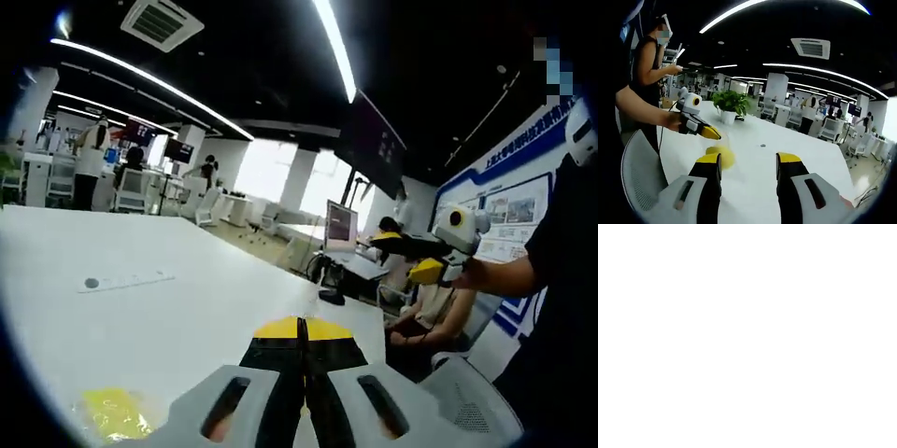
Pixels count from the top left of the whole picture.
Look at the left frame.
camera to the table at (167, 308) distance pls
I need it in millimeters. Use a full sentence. The z-distance from the camera to the table at (167, 308) is 313 millimeters.
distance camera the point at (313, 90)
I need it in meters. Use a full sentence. Looking through the camera, the point at (313, 90) is about 2.617 meters away.
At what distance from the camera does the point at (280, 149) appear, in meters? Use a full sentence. Relative to the camera, the point at (280, 149) sits at a depth of 5.352 meters.
